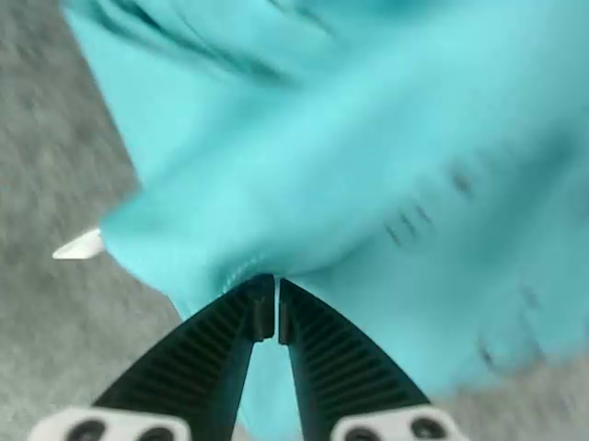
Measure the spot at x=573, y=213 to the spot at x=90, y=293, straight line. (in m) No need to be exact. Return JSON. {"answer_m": 0.18}
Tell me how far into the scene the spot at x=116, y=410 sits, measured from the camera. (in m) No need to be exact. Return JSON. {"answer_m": 0.08}
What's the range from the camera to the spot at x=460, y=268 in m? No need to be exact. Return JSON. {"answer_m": 0.15}
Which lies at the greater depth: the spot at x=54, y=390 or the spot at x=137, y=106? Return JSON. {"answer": "spot at x=54, y=390"}
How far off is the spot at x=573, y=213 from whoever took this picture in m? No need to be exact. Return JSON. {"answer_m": 0.14}
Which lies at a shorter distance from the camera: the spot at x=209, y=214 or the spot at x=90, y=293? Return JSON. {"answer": "spot at x=209, y=214"}
